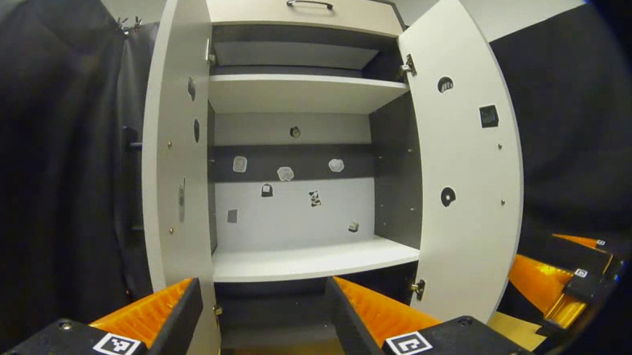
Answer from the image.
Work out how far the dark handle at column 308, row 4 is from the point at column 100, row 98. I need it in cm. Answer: 75 centimeters
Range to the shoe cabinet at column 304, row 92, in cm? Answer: 56 centimeters
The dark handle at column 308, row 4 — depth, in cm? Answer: 48 centimeters
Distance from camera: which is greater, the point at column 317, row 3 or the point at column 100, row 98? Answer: The point at column 100, row 98
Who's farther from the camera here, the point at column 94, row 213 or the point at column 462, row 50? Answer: The point at column 94, row 213
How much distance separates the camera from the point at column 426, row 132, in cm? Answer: 50 centimeters
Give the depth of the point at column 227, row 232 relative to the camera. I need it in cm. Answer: 67 centimeters
